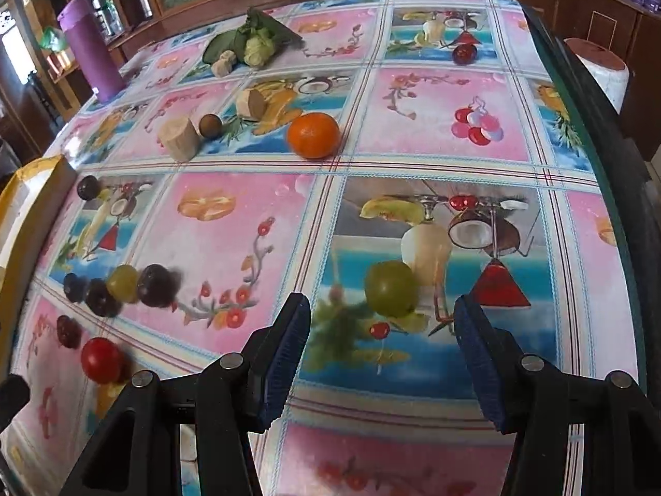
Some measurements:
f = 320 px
(1) What's the actual width across the green round fruit at (x=390, y=284) in centimeters?
Solution: 2.4 cm
(2) 6 cm wide hole, the orange at (x=313, y=137) pass or not
Yes or no?
Solution: yes
(3) how far away is the green grape at (x=123, y=279) from the camera in this shot
Answer in centimeters.
Solution: 15.1 cm
(4) Tell me how far it is between the orange at (x=313, y=137) and the green round fruit at (x=390, y=284). Answer in centimeters.
Solution: 11.1 cm
